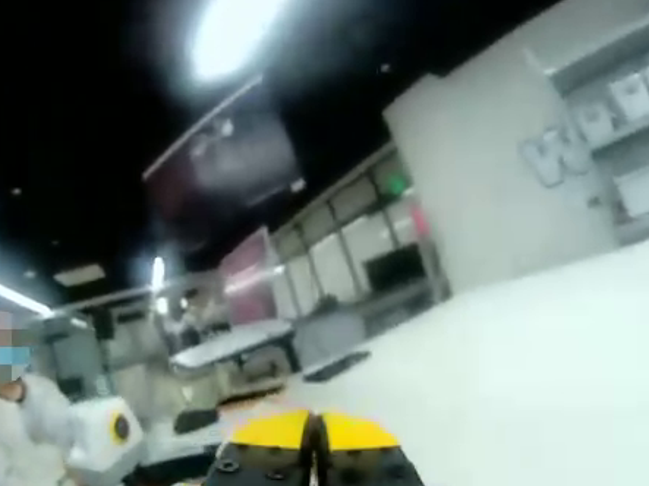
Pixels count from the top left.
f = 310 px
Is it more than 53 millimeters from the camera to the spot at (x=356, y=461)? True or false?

true

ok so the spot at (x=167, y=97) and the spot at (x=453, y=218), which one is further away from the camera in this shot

spot at (x=453, y=218)

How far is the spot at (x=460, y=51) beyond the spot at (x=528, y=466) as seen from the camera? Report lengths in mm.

2492

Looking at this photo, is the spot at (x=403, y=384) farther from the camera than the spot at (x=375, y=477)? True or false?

true

